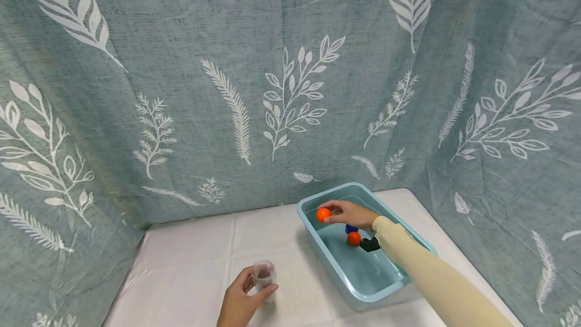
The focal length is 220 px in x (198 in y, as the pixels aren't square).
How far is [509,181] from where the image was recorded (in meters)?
0.549

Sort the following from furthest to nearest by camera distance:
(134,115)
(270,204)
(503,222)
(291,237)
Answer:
(270,204) > (291,237) > (503,222) > (134,115)

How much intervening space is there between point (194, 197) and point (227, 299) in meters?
0.359

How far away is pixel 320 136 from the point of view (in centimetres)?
65.6

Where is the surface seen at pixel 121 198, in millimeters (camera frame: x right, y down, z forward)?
(-524, 117, 658)

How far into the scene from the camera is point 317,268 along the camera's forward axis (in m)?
0.661

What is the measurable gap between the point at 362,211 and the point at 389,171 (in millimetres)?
340

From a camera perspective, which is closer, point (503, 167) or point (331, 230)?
point (503, 167)

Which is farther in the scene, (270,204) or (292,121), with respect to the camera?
(270,204)

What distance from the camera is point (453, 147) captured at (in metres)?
0.644

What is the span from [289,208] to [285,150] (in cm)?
31.8

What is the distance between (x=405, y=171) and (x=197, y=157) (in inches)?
28.64

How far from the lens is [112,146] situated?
55.5cm

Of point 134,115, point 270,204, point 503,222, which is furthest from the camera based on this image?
point 270,204

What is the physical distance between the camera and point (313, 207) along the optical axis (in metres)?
0.673

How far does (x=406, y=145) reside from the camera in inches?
30.04

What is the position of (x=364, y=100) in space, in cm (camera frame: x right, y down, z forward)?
(17.2, -18.5, 60.1)

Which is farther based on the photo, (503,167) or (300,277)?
(300,277)

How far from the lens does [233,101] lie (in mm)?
518

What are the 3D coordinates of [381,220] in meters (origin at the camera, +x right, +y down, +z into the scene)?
(0.181, 0.142, 0.498)

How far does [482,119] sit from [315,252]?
0.596 metres

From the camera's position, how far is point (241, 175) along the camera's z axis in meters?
0.680

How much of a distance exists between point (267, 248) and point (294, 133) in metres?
0.413
